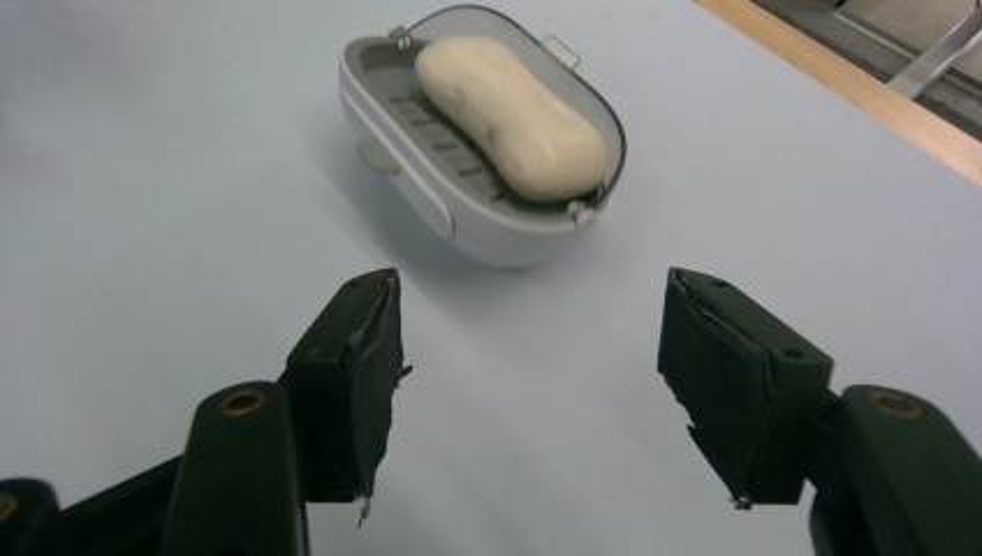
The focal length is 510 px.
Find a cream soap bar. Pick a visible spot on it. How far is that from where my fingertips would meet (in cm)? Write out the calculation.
Where the fingertips would meet: pixel (530, 307), depth ≈ 11.2 cm
Cream soap bar: pixel (540, 142), depth ≈ 18.9 cm
Forward = object depth − fingertip depth = 18.9 − 11.2 = 7.7 cm
Right of the fingertips ≈ 1.0 cm
Down from the fingertips ≈ -5.7 cm
Total distance = √(forward² + right² + down²) = √(7.7² + 1.0² + (-5.7)²) = 9.6 cm
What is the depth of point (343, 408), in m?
0.069
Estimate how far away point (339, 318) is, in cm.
8.0
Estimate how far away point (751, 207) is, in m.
0.251
